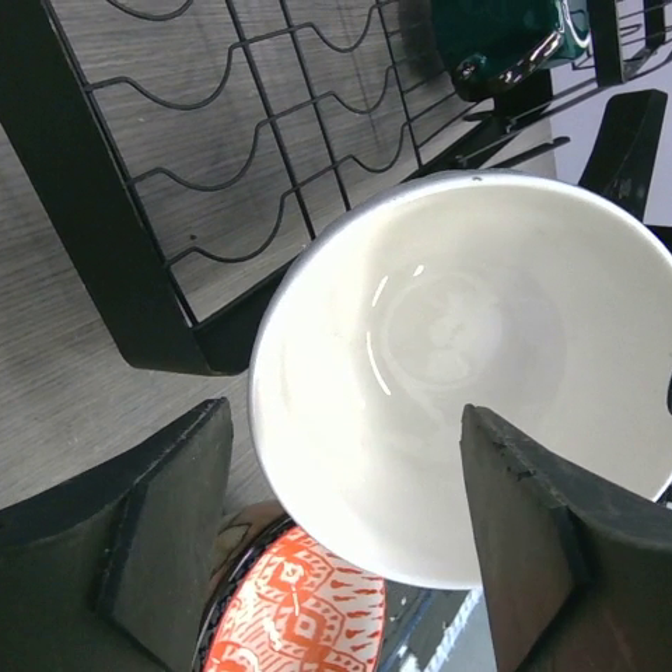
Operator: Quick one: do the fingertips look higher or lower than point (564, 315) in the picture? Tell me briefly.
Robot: The fingertips are lower in the picture.
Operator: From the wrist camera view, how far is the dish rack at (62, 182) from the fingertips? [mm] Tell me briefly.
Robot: roughly 122 millimeters
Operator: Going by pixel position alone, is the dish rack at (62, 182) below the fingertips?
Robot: no
